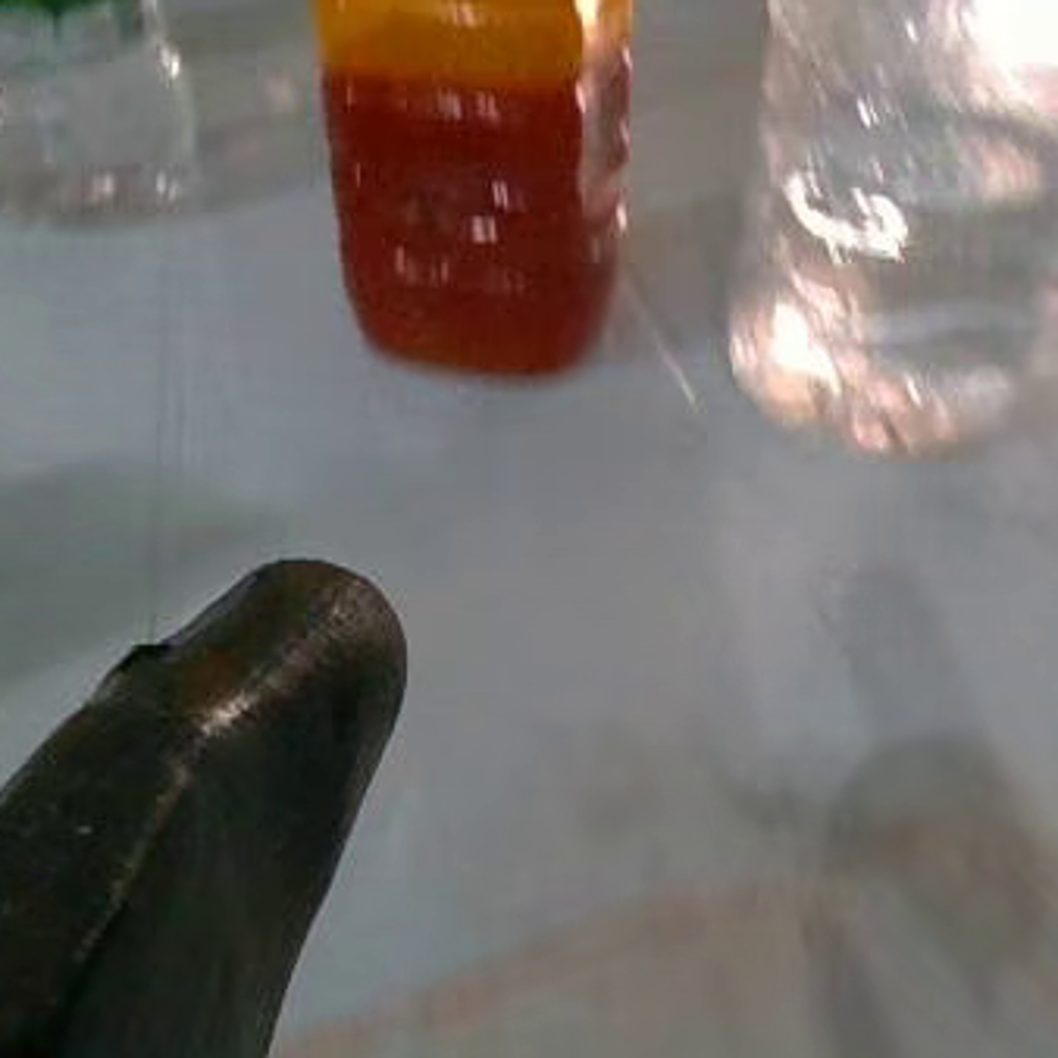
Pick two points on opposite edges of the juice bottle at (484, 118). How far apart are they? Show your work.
True size ≈ 5.7 cm
Endpoints: (327, 118), (627, 118)
Apparent size = 627 − 327 = 300 px
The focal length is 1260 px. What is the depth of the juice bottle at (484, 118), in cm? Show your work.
Depth = focal length × true size ÷ apparent size = 1260 × 5.7 ÷ 300 = 23.9 cm
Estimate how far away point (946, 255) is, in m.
0.22
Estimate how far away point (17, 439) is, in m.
0.23
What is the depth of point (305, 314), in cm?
27.3
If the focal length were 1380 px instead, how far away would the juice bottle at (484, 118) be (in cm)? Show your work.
Depth = focal length × true size ÷ apparent size = 1380 × 5.7 ÷ 300 = 26.2 cm
